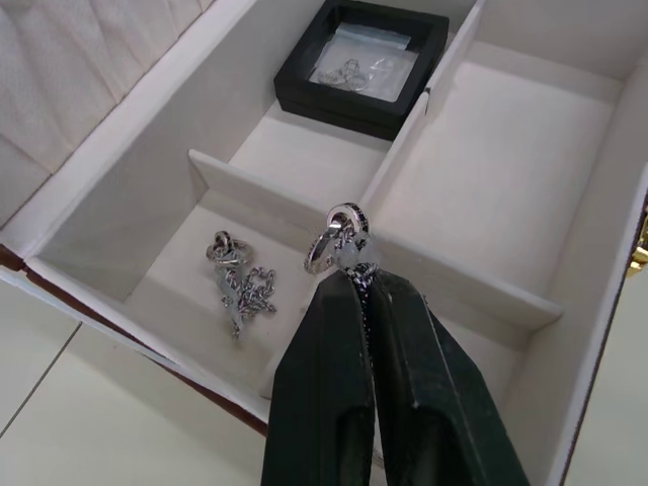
nearest pick (the spot at pixel (289, 57), the spot at pixel (548, 442)) = the spot at pixel (548, 442)
measured depth of the spot at pixel (477, 224) = 17 cm
the spot at pixel (99, 391) range from camera = 17 cm
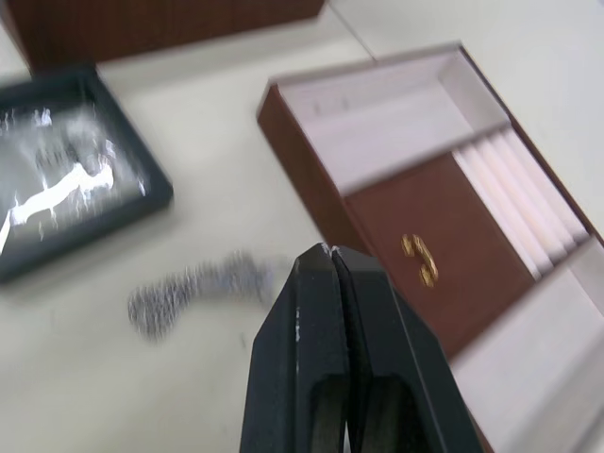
nearest pick (the spot at pixel (381, 207), the spot at pixel (176, 355)) = the spot at pixel (176, 355)
measured depth of the spot at pixel (540, 377) = 17 cm
the spot at pixel (92, 426) range from camera = 12 cm
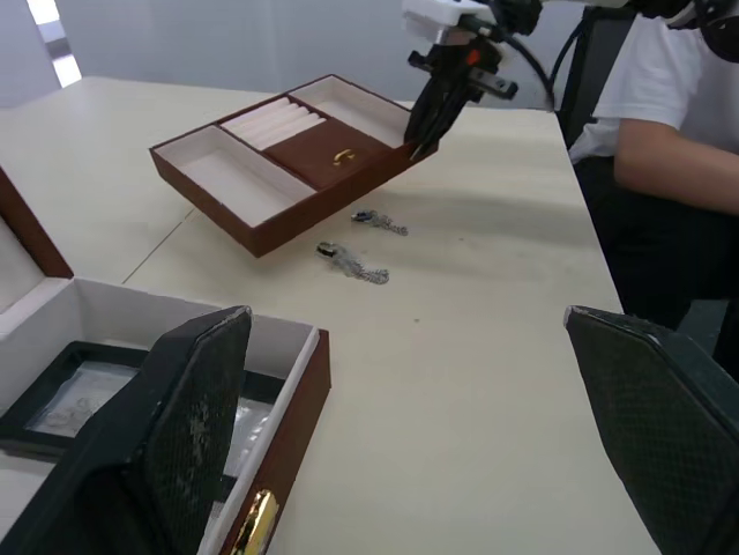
nearest pick (the spot at pixel (260, 424), the spot at pixel (725, 397)) = the spot at pixel (725, 397)
measured depth of the spot at pixel (328, 213) = 36 cm
the spot at pixel (409, 330) range from camera = 32 cm
